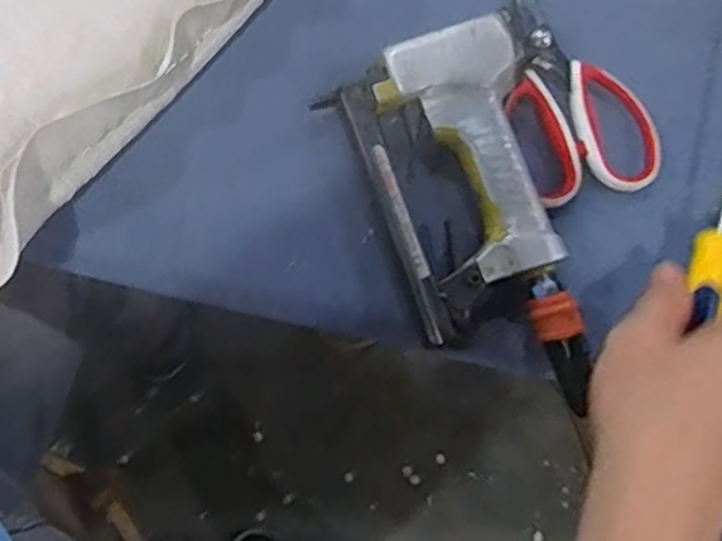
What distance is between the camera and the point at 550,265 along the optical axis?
479 mm

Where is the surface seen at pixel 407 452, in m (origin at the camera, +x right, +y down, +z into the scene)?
(0.059, 0.276, 1.179)

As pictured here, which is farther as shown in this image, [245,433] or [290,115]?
[245,433]

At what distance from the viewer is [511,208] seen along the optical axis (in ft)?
1.55

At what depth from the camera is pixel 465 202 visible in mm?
498

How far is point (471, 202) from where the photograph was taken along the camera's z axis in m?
0.50

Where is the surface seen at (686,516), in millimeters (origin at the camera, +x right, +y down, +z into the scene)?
(134, 104, 356)

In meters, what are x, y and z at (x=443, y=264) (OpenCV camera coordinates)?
(0.048, -0.006, 0.484)

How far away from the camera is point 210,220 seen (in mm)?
467

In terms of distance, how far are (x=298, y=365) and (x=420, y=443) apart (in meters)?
0.22

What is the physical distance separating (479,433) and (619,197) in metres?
0.72

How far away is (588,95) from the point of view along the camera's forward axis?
1.735ft

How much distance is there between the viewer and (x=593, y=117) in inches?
20.66

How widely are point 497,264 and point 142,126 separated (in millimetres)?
243

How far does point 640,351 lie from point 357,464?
0.83 metres

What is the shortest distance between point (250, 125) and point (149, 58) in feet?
0.27

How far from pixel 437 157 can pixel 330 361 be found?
701 mm

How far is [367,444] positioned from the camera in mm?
1163

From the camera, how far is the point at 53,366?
557mm
